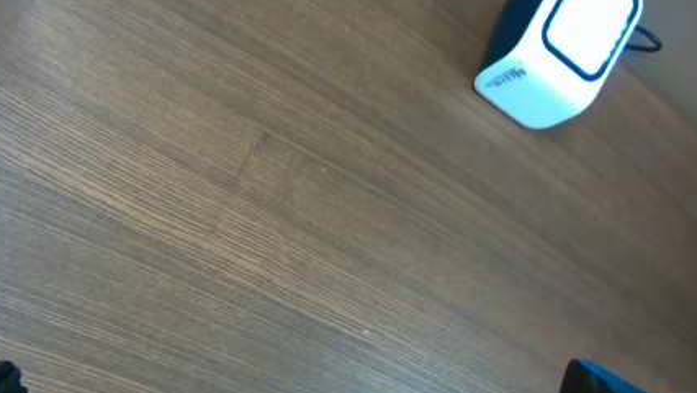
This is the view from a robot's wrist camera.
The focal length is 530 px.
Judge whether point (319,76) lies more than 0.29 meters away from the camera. Yes
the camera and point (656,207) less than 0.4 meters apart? No
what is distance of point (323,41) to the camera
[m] 0.405 meters
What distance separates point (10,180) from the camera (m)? 0.285 meters
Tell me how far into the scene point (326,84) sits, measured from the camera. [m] 0.401 meters
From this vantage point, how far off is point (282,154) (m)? 0.374 meters
